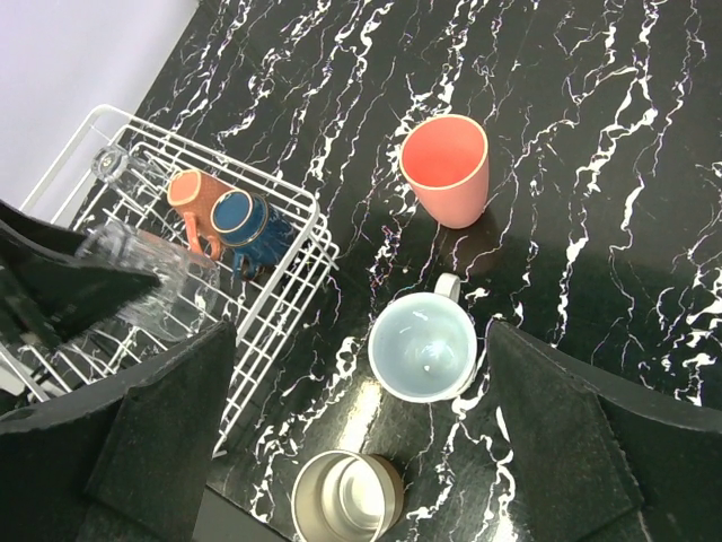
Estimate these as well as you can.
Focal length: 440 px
camera-to-dark blue cup located at (x=249, y=225) distance (cm):
44
the white dish rack located at (x=86, y=355) depth (cm):
58
the dark blue cup located at (x=249, y=225) width, estimated (cm):
7
measured depth of the beige cup located at (x=346, y=499) (cm):
40
the dark blue cup located at (x=249, y=225) / the salmon mug located at (x=445, y=151) distance (cm):
21
